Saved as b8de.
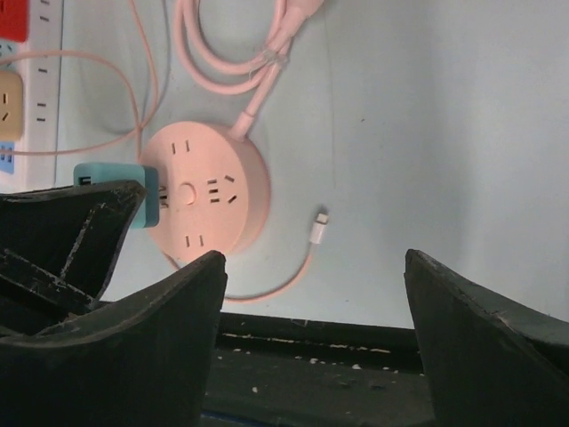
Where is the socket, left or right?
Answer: Left
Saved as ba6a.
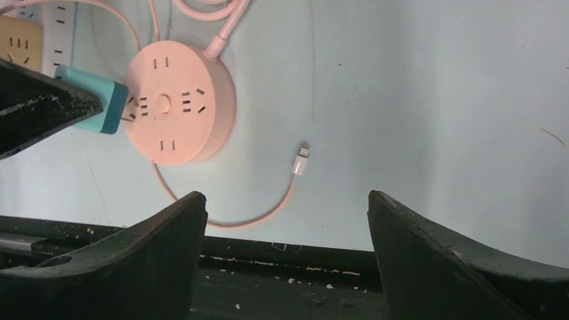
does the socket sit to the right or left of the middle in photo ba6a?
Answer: Left
